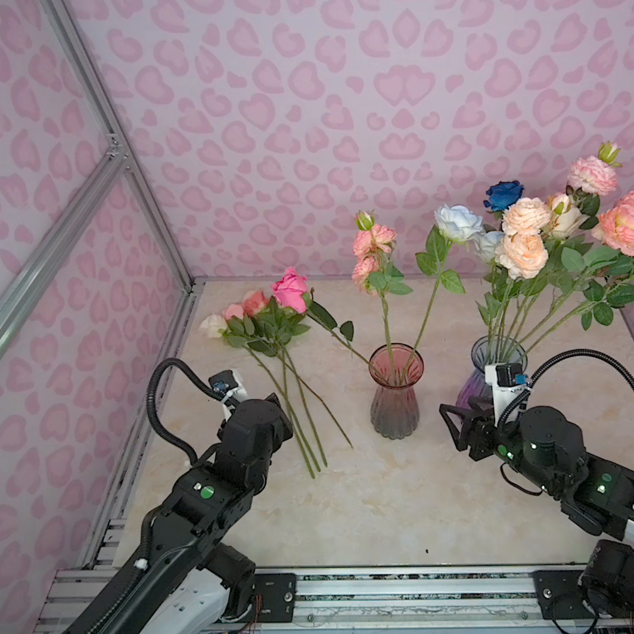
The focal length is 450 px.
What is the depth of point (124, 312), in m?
1.012
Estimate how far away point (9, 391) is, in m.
0.686
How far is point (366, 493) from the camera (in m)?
0.869
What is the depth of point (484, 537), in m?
0.812
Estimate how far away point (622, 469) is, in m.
0.561
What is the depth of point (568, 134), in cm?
96.4
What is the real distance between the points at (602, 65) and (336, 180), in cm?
58.4
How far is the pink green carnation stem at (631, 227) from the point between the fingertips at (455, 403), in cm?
37.1
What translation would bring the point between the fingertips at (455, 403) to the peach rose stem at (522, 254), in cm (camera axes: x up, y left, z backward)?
23.9, -8.6, 8.2
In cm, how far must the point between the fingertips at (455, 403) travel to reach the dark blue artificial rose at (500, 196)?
36.0
